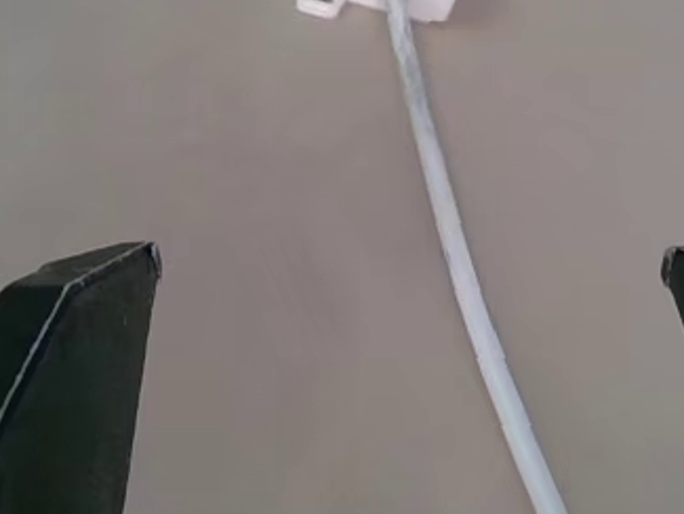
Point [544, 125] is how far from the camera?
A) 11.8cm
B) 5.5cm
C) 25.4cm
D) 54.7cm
C
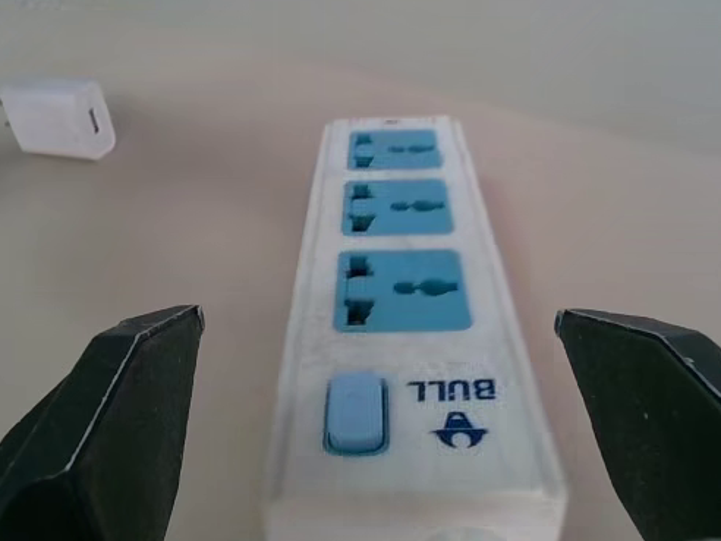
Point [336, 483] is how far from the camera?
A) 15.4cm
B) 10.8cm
B
